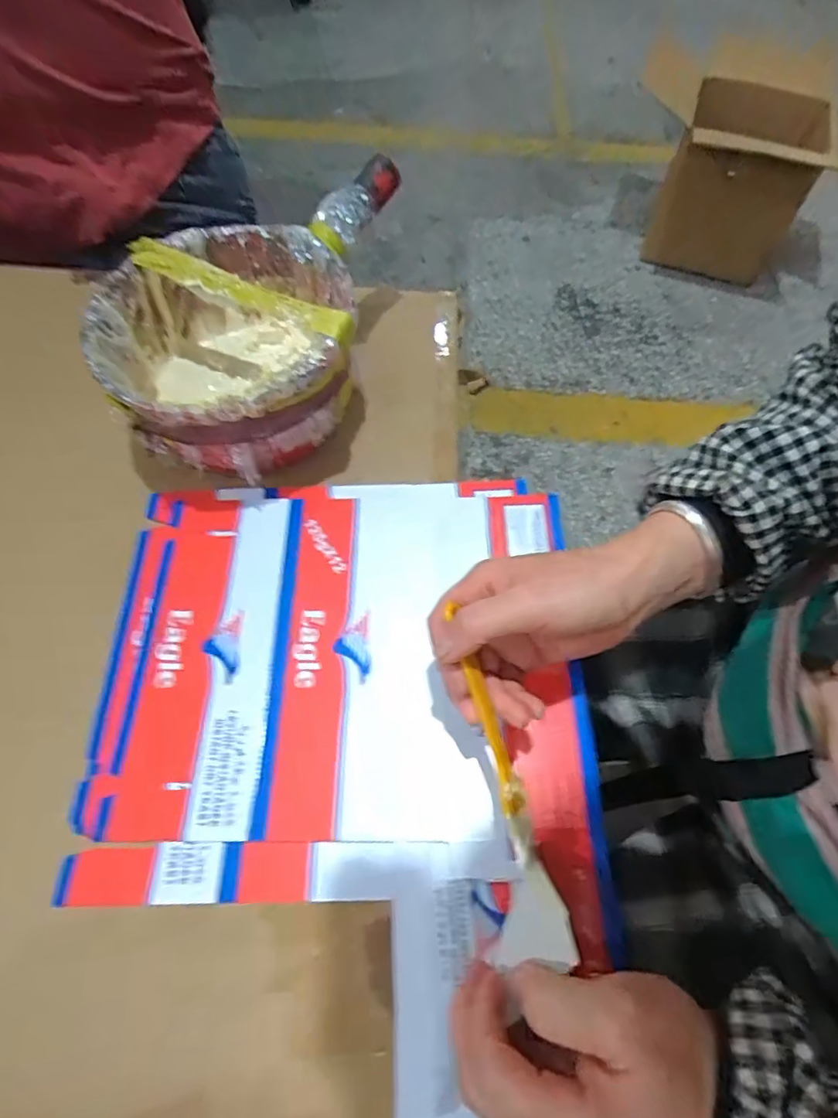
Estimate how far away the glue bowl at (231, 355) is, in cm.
43.7
